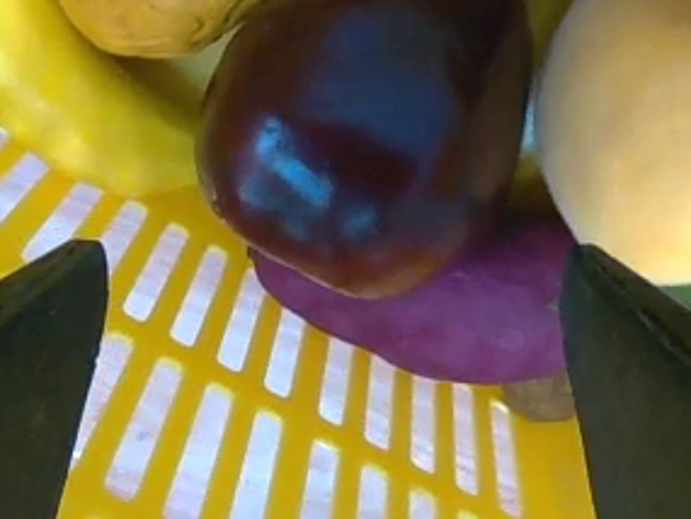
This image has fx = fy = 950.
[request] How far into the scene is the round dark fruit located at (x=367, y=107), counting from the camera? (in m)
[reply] approx. 0.20 m
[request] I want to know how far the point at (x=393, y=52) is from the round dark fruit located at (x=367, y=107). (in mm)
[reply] approx. 13 mm
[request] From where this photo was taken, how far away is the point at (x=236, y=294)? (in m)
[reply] approx. 0.27 m
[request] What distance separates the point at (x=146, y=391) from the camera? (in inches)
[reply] approx. 9 in
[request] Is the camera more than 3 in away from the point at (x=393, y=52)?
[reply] yes
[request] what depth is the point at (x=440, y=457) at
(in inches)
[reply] approx. 10 in
